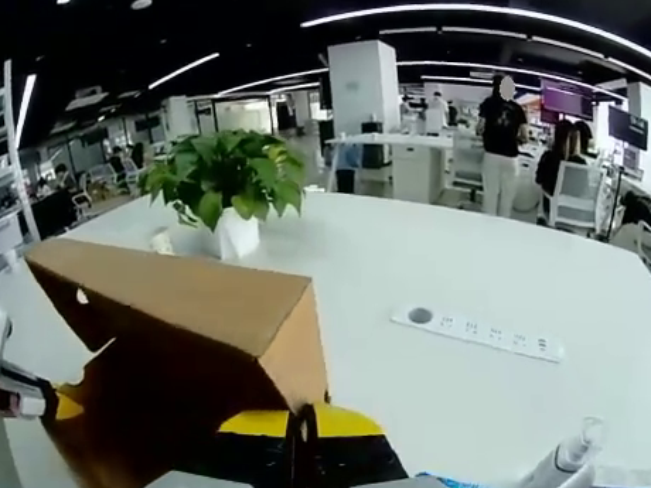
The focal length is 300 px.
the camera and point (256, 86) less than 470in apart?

Yes.

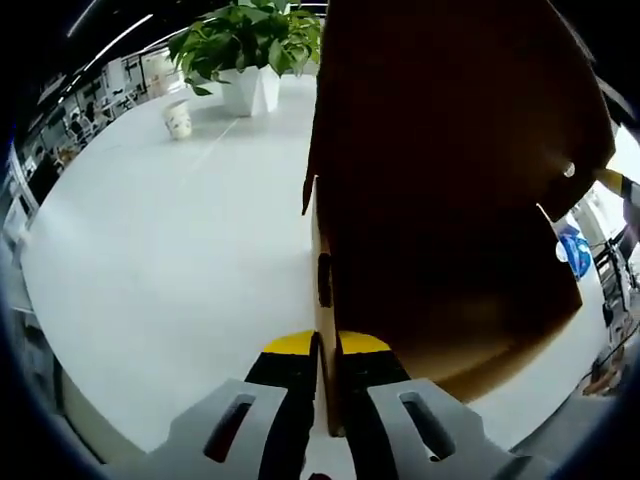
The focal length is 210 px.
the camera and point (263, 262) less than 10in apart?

Yes.

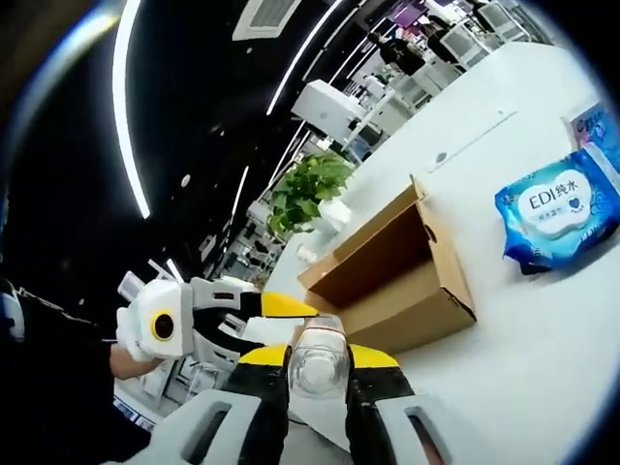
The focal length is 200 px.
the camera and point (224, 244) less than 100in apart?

No.

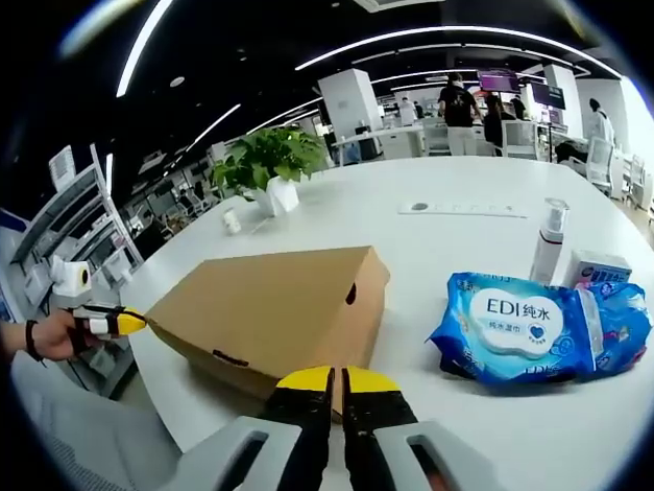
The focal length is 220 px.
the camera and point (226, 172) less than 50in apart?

Yes.

